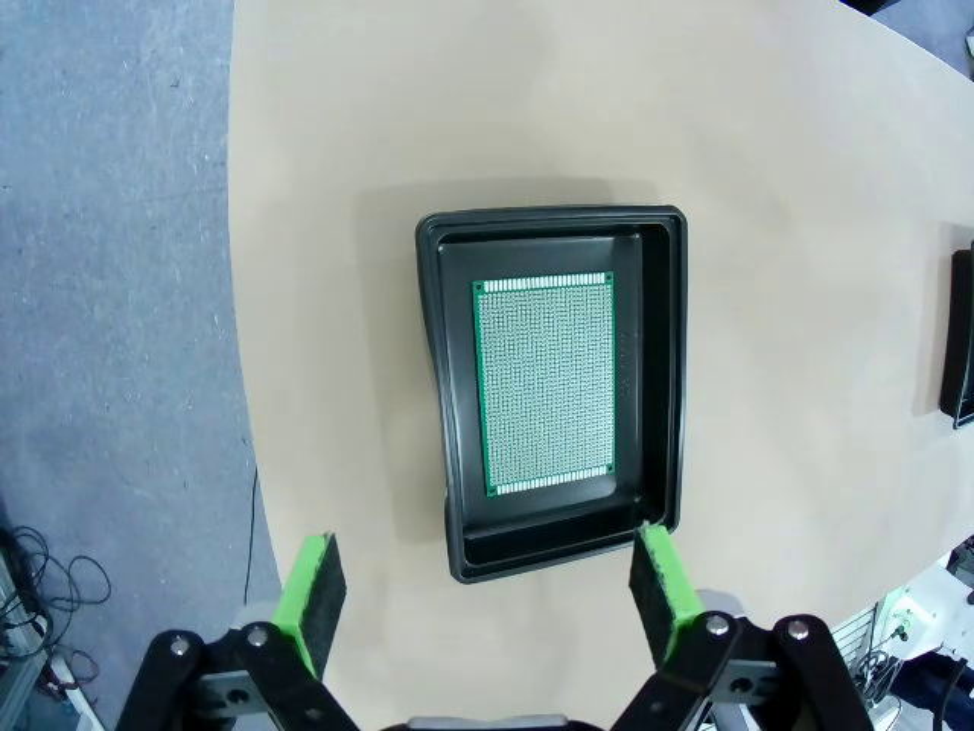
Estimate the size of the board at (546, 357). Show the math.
True size: about 11.8 cm
Edge pixels: (542, 277), (554, 483)
Apparent size = sqrt((554 - 542)^2 + (483 - 277)^2) = 206 px
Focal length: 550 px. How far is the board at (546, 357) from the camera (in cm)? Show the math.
Distance from the camera = focal length * true size / apparent size = 550 * 11.8 / 206 = 31.5 cm
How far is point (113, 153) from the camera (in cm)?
90.6
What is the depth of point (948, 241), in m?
0.39
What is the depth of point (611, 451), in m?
0.32
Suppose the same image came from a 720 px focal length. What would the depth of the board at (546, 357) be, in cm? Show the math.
Distance from the camera = focal length * true size / apparent size = 720 * 11.8 / 206 = 41.2 cm
